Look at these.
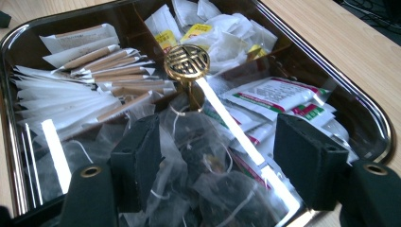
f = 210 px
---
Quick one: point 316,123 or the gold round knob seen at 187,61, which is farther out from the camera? point 316,123
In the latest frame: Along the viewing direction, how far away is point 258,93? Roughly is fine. about 0.19 metres
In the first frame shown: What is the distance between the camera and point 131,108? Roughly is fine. about 0.16 metres
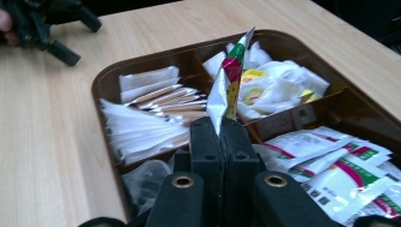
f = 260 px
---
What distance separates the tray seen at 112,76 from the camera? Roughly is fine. about 0.28 metres
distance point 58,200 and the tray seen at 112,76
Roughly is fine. about 0.14 metres
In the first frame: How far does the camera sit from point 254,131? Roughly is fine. about 0.16 metres
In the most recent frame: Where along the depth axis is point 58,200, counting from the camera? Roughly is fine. about 0.24 metres
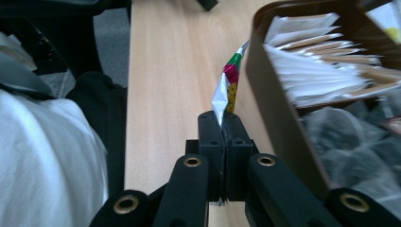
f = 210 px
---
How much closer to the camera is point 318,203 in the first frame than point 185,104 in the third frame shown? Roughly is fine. 0.15 metres
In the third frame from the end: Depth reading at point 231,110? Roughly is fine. about 0.18 metres
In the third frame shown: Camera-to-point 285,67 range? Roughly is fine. about 0.18 metres
